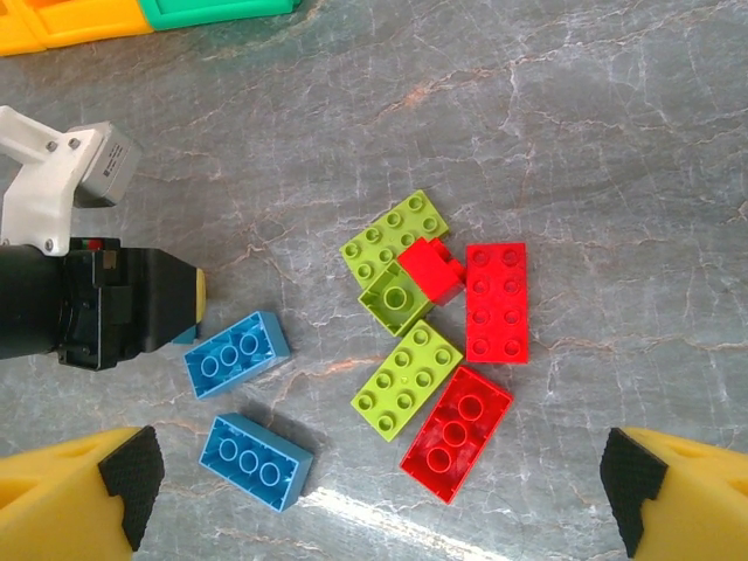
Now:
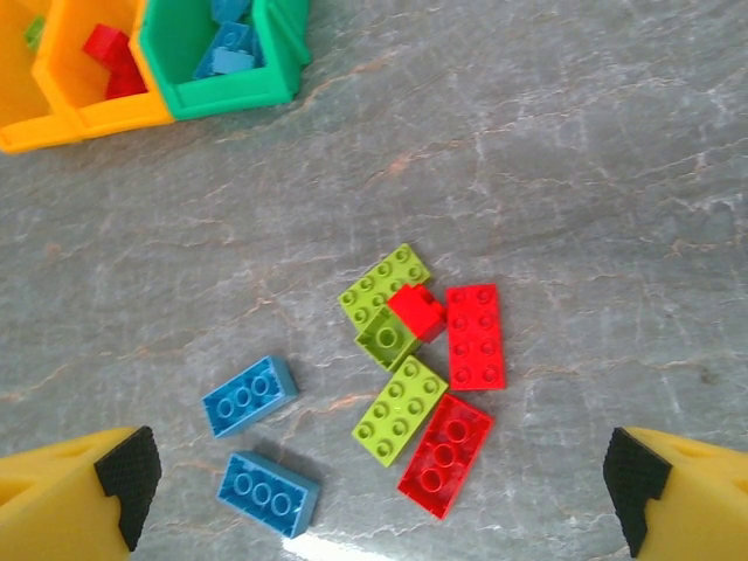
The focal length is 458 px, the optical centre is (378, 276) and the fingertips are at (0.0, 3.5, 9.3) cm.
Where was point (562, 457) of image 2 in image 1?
[586, 441]
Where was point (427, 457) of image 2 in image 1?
[435, 433]
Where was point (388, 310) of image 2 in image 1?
[398, 267]
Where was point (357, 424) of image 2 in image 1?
[357, 393]
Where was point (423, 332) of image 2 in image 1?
[438, 295]
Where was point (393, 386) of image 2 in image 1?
[400, 353]
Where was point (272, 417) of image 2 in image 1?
[262, 378]
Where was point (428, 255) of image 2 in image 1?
[446, 205]
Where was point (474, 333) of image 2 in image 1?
[497, 299]
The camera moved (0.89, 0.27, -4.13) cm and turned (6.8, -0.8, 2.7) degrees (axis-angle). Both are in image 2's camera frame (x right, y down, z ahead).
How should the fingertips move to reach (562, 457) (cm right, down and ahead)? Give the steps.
Match in image 1: (586, 441)
Lens distortion: small
Without the rotation = (586, 441) rotated by (-6.8, 0.8, -2.7) degrees = (614, 496)
Parallax in x = 614 − 562 = 52 px
Pixels from centre = 614 − 378 = 236 px
Depth = (focal length × move right − pixels from centre × move ahead) ÷ parallax = (458 × 0.89 − 236 × (-4.13)) ÷ 52 = (407.62 − (-974.68)) ÷ 52 = 1382.3 ÷ 52 = 26.6 cm
Right of the camera = (x − centre x) × depth ÷ focal length = (562 − 378) × 26.6 ÷ 458 = 10.7 cm
Down from the camera = (y − centre y) × depth ÷ focal length = (457 − 276) × 26.6 ÷ 458 = 10.5 cm
Offset = (right, down, depth) − fingertips = (10.7, 10.5, 26.6) − (0.0, 3.5, 9.3) = (10.7, 7.0, 17.3) cm
Between the fingers? no
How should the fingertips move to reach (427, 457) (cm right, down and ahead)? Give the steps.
Match in image 1: (435, 433)
Lens distortion: small
Without the rotation = (435, 433) rotated by (-6.8, 0.8, -2.7) degrees = (454, 494)
Parallax in y = 494 − 457 = 37 px
Pixels from centre = 494 − 276 = 218 px
Depth = (focal length × move down − pixels from centre × move ahead) ÷ parallax = (458 × 0.27 − 218 × (-4.13)) ÷ 37 = (123.66 − (-900.34)) ÷ 37 = 1024 ÷ 37 = 27.7 cm
Right of the camera = (x − centre x) × depth ÷ focal length = (427 − 378) × 27.7 ÷ 458 = 3.0 cm
Down from the camera = (y − centre y) × depth ÷ focal length = (457 − 276) × 27.7 ÷ 458 = 10.9 cm
Offset = (right, down, depth) − fingertips = (3.0, 10.9, 27.7) − (0.0, 3.5, 9.3) = (3.0, 7.4, 18.4) cm
Between the fingers? no
